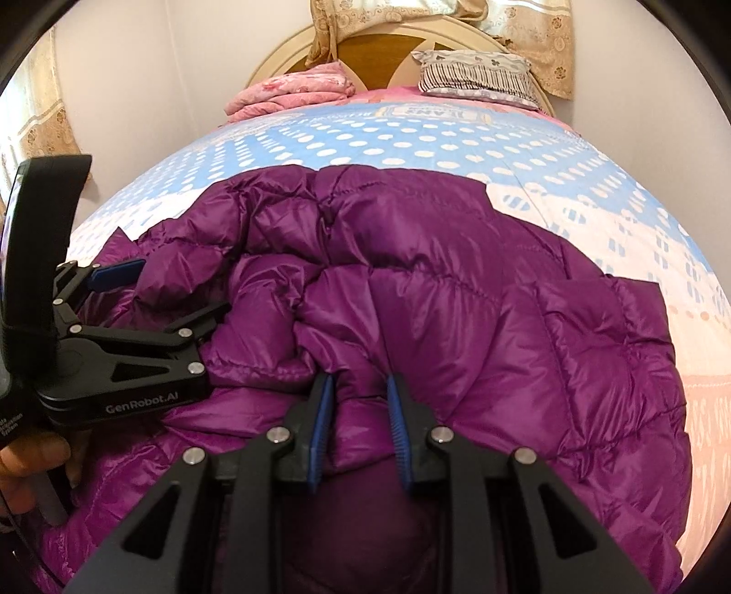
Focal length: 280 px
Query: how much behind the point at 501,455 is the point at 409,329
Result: About 5.2 centimetres
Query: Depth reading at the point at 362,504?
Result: About 8.0 centimetres
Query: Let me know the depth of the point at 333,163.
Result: About 33.6 centimetres
